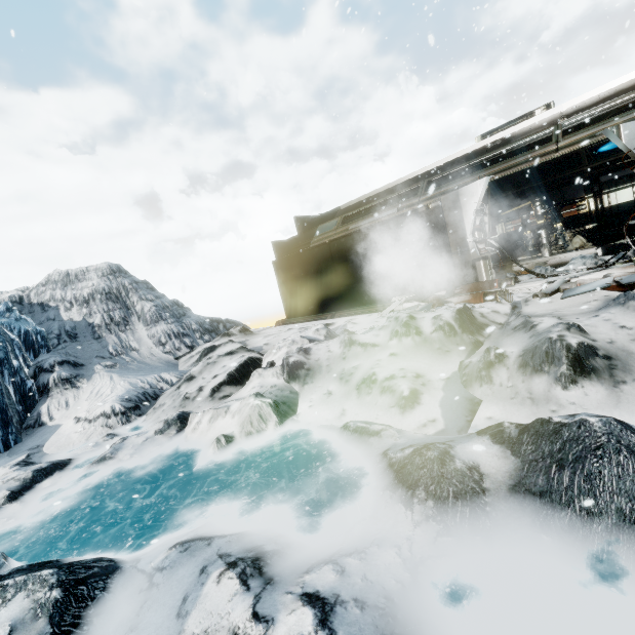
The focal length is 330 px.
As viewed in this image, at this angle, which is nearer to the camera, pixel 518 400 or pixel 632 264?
pixel 518 400

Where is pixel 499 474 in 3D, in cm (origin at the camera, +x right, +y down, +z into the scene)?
(177, 153, 319)

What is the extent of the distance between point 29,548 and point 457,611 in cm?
563

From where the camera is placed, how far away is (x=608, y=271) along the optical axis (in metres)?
6.62

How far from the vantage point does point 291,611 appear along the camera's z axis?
2.35 meters

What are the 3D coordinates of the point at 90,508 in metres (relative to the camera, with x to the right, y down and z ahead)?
(-3.61, 3.04, 5.28)

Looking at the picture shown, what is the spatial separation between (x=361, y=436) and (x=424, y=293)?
6.27 m

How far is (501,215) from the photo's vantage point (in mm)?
15301

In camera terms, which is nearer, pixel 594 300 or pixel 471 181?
pixel 594 300

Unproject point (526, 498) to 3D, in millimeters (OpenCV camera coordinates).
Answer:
(1873, 1616, 2935)

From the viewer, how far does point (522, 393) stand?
173 inches

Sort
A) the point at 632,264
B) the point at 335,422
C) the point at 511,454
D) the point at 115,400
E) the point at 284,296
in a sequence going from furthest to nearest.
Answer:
1. the point at 284,296
2. the point at 115,400
3. the point at 632,264
4. the point at 335,422
5. the point at 511,454

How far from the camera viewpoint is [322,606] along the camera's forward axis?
2.37 metres

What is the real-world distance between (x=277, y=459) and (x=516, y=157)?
922cm

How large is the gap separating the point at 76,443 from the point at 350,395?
6826 mm

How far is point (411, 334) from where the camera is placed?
6.45 m

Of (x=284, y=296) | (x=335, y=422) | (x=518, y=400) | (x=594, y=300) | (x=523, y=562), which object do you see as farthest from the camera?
(x=284, y=296)

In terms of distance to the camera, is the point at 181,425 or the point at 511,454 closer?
the point at 511,454

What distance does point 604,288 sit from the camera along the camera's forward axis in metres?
6.21

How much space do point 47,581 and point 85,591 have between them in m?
0.34

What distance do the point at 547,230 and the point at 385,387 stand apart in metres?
12.5

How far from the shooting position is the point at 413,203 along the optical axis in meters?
10.4

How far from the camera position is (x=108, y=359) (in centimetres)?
1203
